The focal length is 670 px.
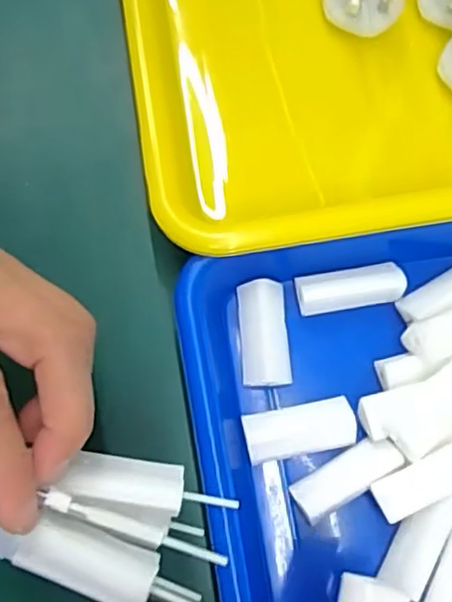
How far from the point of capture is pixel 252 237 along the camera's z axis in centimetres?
27.6

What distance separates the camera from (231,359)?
290mm

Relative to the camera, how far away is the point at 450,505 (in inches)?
10.58

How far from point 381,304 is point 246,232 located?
73 millimetres

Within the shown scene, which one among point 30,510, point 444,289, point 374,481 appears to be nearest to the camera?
point 30,510

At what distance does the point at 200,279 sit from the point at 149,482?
94 millimetres

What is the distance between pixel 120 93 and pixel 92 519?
219mm

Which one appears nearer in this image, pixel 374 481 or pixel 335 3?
pixel 374 481

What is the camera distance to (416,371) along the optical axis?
0.28 metres

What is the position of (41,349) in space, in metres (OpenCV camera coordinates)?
(-0.057, 0.015, 0.203)

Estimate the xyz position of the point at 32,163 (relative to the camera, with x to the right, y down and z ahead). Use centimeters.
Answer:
(-10.2, -7.3, 35.0)

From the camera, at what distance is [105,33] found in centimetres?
35.0

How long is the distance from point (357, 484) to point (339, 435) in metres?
0.02

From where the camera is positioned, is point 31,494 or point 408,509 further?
point 408,509

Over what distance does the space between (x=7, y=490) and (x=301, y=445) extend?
0.13 metres

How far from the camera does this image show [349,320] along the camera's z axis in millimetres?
302

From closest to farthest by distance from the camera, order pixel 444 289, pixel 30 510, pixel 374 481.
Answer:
pixel 30 510 < pixel 374 481 < pixel 444 289

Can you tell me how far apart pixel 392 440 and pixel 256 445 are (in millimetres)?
55

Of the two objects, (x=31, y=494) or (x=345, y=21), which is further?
(x=345, y=21)

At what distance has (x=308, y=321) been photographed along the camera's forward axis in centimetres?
30.2

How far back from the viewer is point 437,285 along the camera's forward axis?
0.30 m

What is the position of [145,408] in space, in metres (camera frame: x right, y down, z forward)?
(-0.037, 0.050, 0.310)

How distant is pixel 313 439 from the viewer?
283 mm
